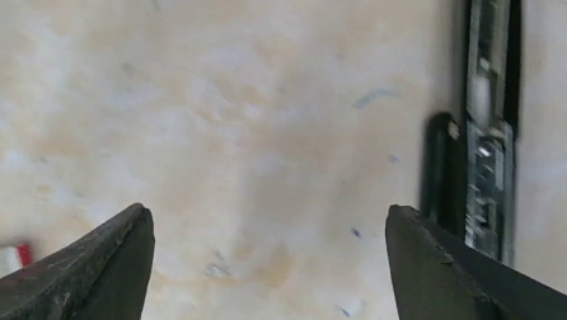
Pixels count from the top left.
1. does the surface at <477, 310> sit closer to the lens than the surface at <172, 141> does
Yep
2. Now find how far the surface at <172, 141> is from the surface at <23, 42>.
8.1 cm
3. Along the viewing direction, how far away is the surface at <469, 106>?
20.6 cm
